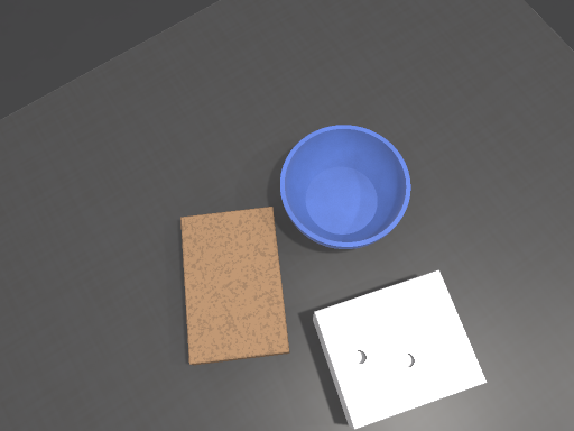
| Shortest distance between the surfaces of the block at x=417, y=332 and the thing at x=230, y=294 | 2.1 centimeters |
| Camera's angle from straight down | 18° |
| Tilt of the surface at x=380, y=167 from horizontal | 59° |
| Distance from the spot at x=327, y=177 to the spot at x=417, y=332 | 15.1 centimeters |
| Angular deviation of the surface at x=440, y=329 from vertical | 90° |
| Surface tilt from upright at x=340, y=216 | 90° |
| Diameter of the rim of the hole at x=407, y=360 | 1.0 centimeters |
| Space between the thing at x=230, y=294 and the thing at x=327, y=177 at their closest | 1.2 centimeters |
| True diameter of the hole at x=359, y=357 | 1.0 centimeters |
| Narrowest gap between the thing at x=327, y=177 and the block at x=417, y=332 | 3.5 centimeters |
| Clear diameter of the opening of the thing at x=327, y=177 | 9.4 centimeters |
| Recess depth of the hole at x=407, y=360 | 0.8 centimeters |
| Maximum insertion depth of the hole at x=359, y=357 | 1.2 centimeters |
